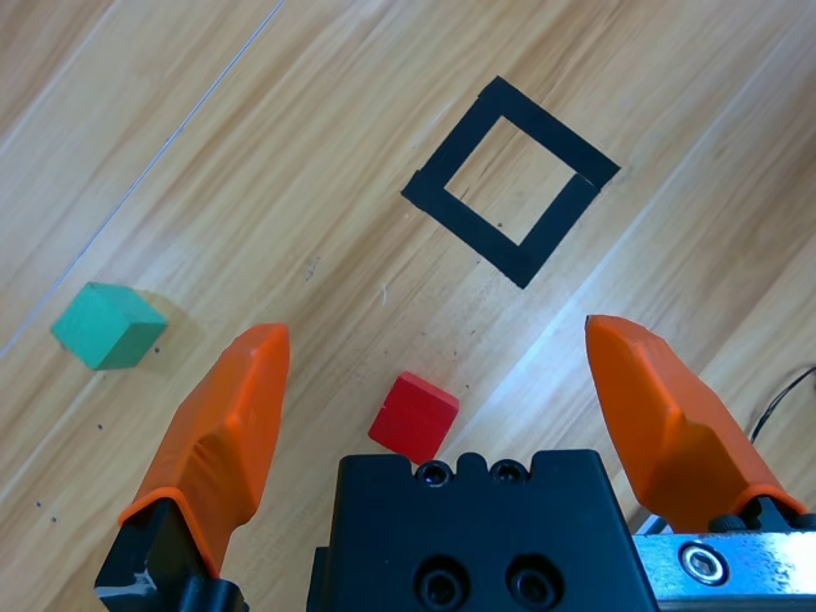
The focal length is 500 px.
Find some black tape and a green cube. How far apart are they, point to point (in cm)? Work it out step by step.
Black tape: at (519, 262), depth ≈ 32.6 cm
Green cube: at (109, 325), depth ≈ 30.6 cm
Offset in the image plane ≈ 25.9 cm
Depth offset = 32.6 − 30.6 = 2.0 cm
Straight-line distance = √(offset in the image plane² + depth offset²) = √(25.9² + 2.0²) = 26.0 cm
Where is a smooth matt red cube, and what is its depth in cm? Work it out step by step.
Pixel: (417, 413)
Opposite edges: (383, 402), (445, 435)
Apparent size = √((445 − 383)² + (435 − 402)²) = 70 px
Physical size ≈ 4.0 cm
Distance from the camera = focal length × physical size ÷ apparent size = 500 × 4.0 ÷ 70 = 28.6 cm
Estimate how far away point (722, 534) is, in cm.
7.2
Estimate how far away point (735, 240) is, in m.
0.315
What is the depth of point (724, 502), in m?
0.086
